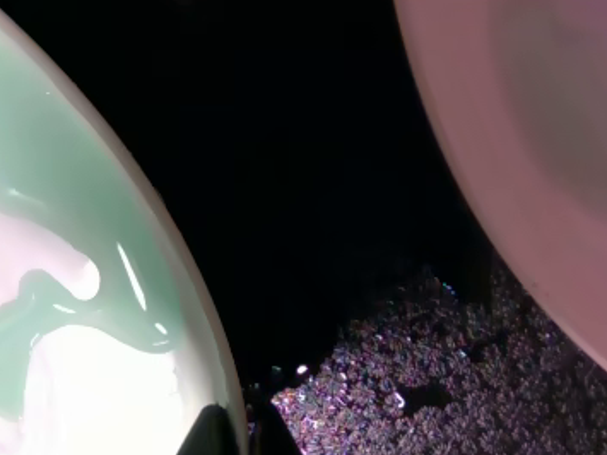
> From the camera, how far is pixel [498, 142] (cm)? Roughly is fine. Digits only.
8
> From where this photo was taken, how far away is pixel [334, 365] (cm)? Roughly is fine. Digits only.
10
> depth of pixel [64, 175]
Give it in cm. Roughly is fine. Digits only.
9
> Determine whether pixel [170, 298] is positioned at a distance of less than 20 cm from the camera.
Yes
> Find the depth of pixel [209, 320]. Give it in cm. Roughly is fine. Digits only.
10
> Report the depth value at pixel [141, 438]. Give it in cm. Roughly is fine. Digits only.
11
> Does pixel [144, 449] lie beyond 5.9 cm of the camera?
Yes
